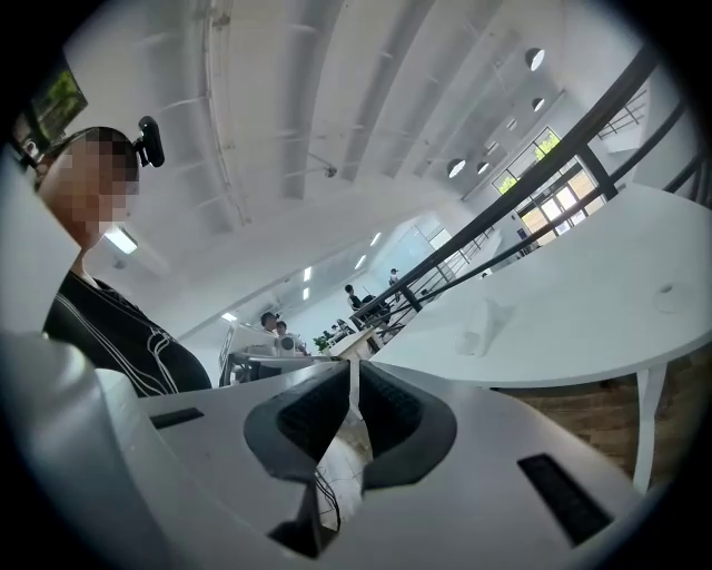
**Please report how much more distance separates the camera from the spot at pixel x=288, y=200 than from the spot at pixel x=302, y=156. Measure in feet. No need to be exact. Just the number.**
3

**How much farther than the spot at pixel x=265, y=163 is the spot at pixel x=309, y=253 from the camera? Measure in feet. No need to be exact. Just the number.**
4

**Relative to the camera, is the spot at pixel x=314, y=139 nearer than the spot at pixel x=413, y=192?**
Yes.

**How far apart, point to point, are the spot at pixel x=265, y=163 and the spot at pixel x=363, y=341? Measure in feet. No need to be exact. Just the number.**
11

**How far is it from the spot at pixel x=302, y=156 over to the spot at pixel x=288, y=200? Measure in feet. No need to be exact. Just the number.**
4

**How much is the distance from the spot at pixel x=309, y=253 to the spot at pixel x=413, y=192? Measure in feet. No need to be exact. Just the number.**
14

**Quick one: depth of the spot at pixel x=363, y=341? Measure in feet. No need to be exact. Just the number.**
8

